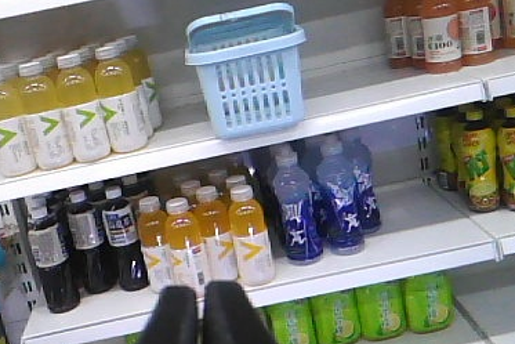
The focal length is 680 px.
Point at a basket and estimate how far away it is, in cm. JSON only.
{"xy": [240, 50], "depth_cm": 106.3}
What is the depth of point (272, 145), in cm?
127.7
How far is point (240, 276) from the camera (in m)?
1.264
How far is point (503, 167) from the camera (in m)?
1.322
